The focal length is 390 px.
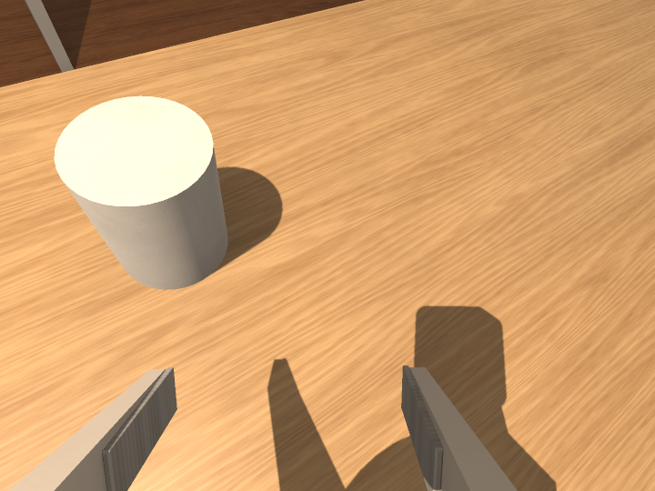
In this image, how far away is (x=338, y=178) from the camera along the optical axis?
249 mm

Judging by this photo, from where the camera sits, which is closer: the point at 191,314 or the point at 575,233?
the point at 191,314

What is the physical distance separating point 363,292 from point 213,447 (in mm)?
102

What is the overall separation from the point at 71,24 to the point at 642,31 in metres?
1.554

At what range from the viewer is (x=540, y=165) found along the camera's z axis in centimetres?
28.2

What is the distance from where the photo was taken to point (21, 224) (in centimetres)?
20.4

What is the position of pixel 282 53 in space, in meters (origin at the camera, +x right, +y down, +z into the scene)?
(-0.035, -0.150, 0.305)

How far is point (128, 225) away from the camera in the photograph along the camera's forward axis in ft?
0.478

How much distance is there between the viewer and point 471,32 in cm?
35.8

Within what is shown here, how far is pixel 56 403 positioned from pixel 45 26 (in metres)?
1.281

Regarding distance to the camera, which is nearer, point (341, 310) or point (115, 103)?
point (115, 103)

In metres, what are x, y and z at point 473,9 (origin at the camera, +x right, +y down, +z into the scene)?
(0.142, -0.230, 0.379)

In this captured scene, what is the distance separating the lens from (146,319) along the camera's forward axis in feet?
0.619

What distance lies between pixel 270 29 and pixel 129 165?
22.9 centimetres

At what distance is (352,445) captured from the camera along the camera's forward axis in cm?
17.4

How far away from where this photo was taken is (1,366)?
0.170 metres

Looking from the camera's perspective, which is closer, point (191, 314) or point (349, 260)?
point (191, 314)
